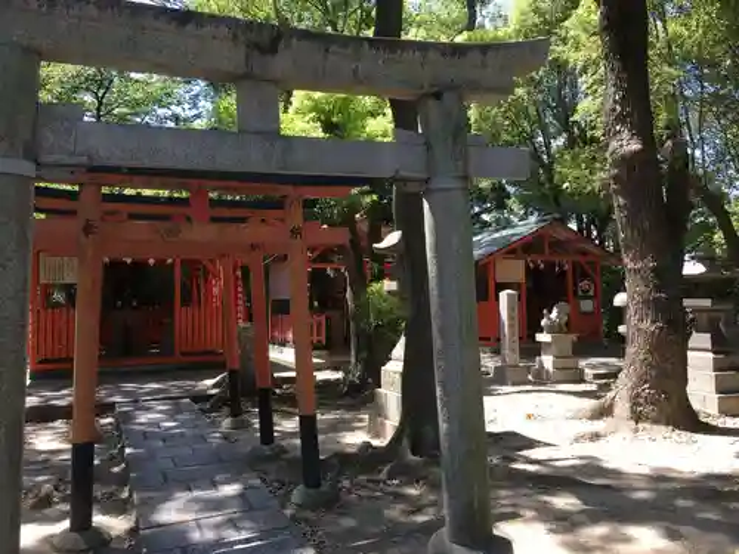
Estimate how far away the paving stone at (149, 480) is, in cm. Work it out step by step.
Endpoints: (130, 479), (164, 479)
True span: about 32.4 cm
Apparent span = 164 - 130 = 34 px
Focal length: about 630 px
Depth = focal length * true span / apparent span = 630 * 32.4 / 34 = 600.4 cm
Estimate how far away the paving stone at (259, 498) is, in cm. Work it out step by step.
Endpoints: (245, 490), (278, 508)
True span: about 33.5 cm
Apparent span = sqrt((278 - 245)^2 + (508 - 490)^2) = 38 px
Depth = focal length * true span / apparent span = 630 * 33.5 / 38 = 555.4 cm
